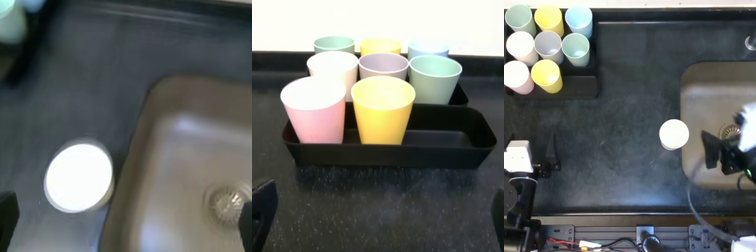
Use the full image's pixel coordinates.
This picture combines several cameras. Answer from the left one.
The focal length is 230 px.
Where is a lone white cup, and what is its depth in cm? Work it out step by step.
Pixel: (79, 176)
Edge pixels: (45, 176), (113, 176)
Apparent size = 113 - 45 = 68 px
Physical size: about 8.3 cm
Depth = focal length * physical size / apparent size = 230 * 8.3 / 68 = 28.1 cm
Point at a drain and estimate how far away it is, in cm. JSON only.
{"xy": [225, 203], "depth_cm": 31.5}
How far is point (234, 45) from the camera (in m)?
0.412
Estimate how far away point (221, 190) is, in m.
0.323
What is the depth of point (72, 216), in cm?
32.3
